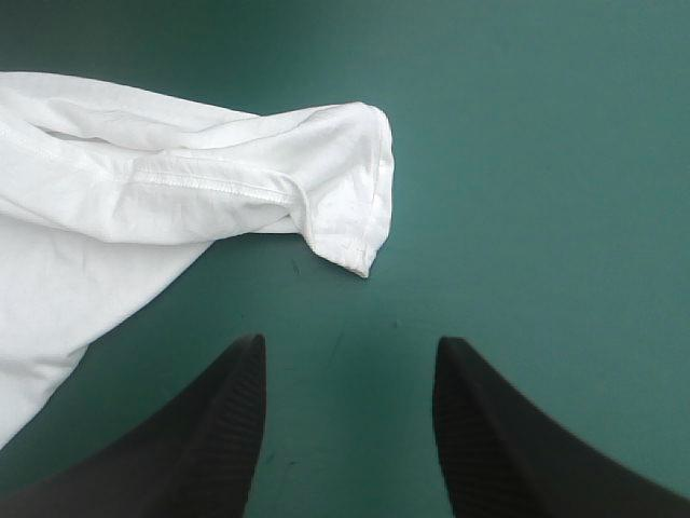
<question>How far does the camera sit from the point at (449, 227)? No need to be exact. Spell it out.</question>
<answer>thirty-five centimetres</answer>
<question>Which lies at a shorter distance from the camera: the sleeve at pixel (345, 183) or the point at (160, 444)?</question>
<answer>the point at (160, 444)</answer>
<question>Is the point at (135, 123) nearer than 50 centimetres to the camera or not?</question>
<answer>yes</answer>
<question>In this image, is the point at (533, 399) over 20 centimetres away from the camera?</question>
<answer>yes</answer>
